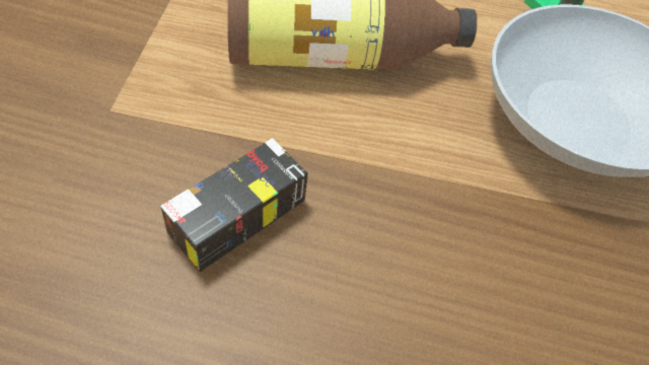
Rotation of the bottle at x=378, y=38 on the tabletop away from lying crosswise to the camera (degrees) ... 2°
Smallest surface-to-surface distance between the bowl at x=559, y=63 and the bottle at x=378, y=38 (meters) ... 0.017 m
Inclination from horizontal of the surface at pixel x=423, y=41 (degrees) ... 77°
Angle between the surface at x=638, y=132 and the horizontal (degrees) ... 30°
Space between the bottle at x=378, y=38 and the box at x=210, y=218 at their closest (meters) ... 0.081 m
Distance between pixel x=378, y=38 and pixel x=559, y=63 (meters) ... 0.162 m
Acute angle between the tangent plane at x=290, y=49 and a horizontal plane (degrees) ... 88°
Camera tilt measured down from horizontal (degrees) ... 54°
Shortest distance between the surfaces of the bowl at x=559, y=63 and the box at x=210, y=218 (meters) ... 0.148 m
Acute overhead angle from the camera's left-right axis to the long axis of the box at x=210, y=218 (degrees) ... 42°
